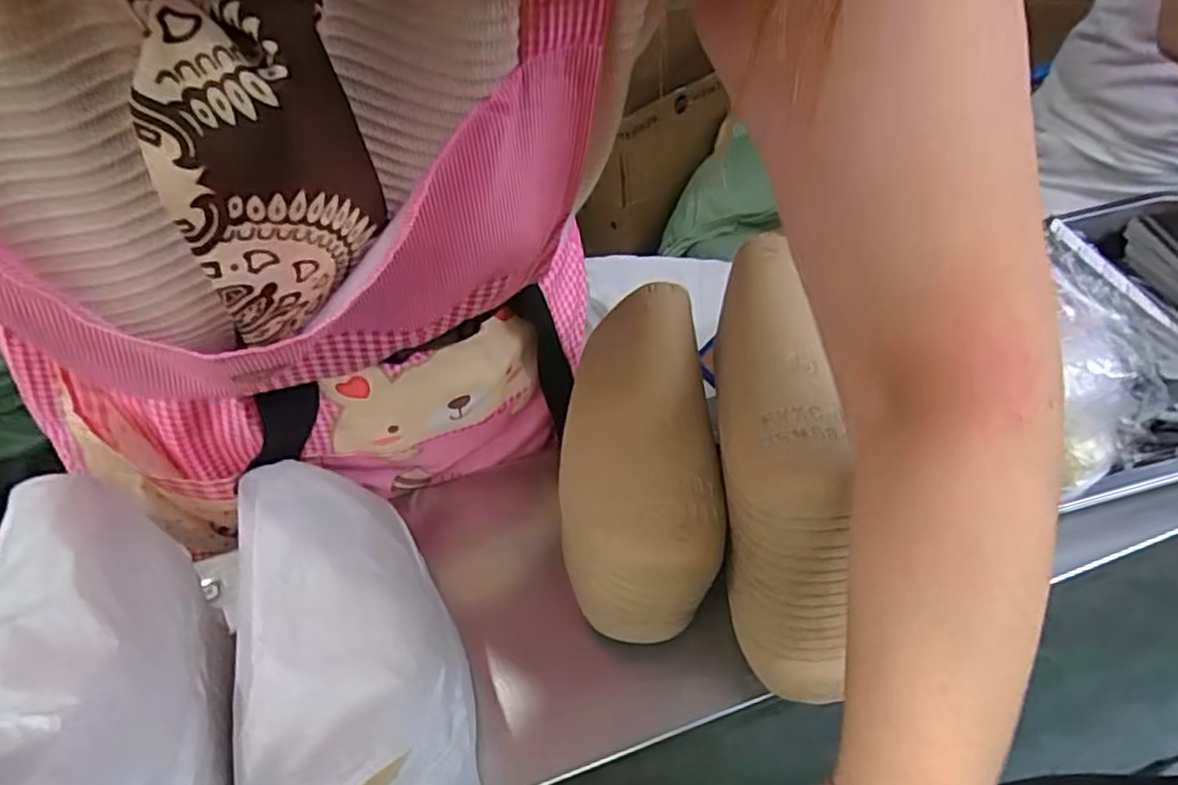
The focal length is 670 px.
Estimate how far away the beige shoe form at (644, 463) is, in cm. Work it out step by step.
Endpoints: (644, 286), (641, 644)
True span ≈ 22.1 cm
Span in pixels = sqrt((644 - 641)^2 + (644 - 286)^2) = 358 px
Distance = focal length * true span / span in pixels = 670 * 22.1 / 358 = 41.4 cm
